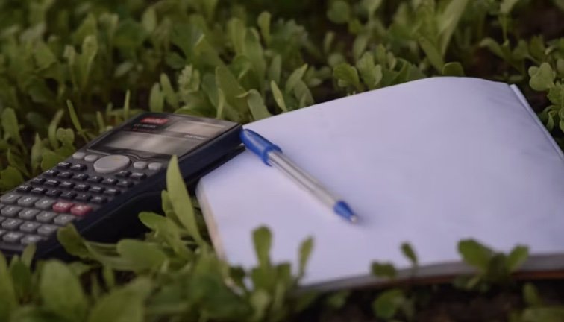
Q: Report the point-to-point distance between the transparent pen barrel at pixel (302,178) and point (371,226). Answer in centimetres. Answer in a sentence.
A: The transparent pen barrel at pixel (302,178) and point (371,226) sit about 8.9 cm from each other.
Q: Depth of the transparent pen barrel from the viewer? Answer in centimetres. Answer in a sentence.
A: The distance between the lens and the transparent pen barrel is 116.8 cm.
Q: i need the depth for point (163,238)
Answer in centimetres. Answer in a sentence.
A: Measured from the camera, point (163,238) is 117.1 cm away.
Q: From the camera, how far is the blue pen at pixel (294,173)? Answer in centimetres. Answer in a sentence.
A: The camera is separated from the blue pen at pixel (294,173) by 117.9 cm.
